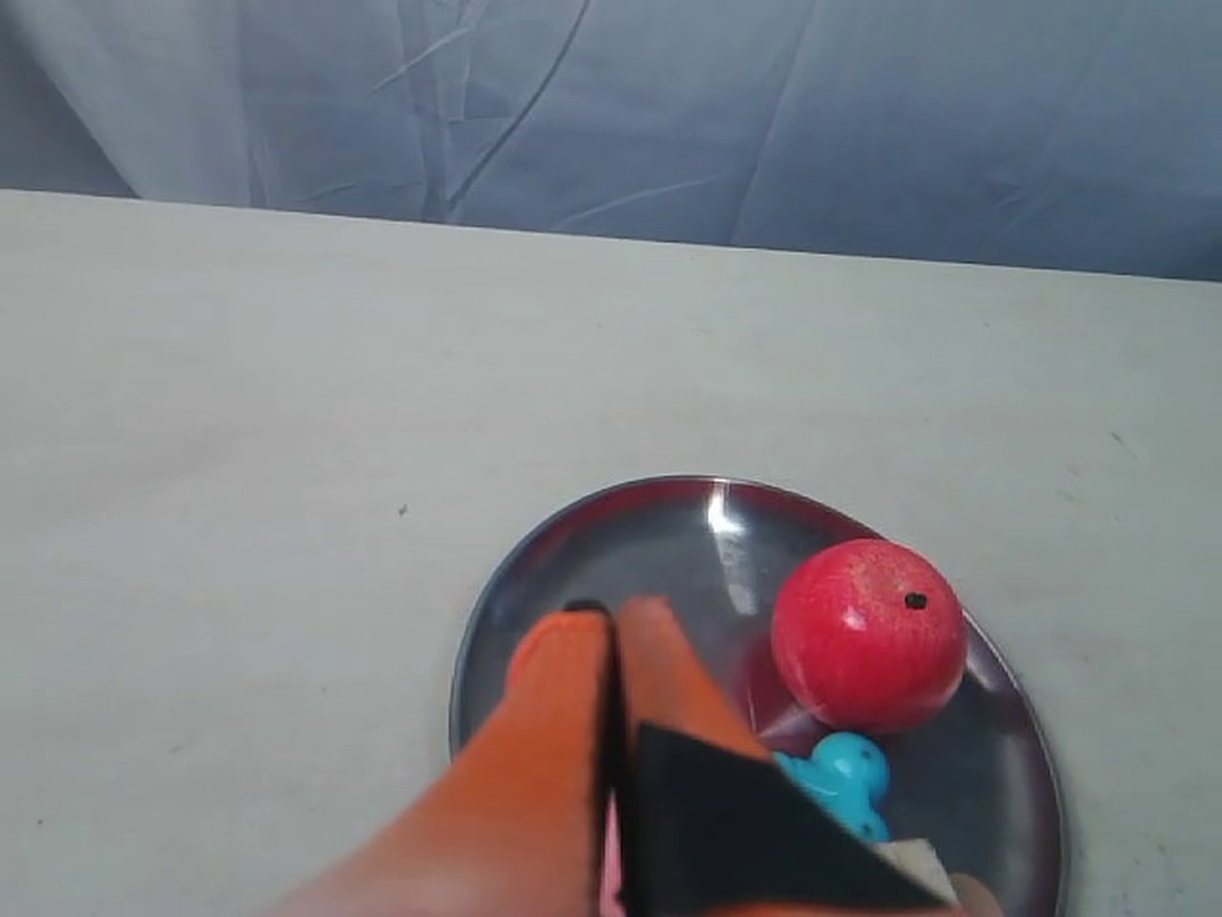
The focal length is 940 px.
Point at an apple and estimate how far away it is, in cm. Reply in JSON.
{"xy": [867, 621], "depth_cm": 36.8}
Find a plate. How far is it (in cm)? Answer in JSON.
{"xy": [711, 543], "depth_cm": 45.8}
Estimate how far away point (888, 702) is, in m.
0.37
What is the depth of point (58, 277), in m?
0.50
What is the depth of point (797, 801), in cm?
7.5
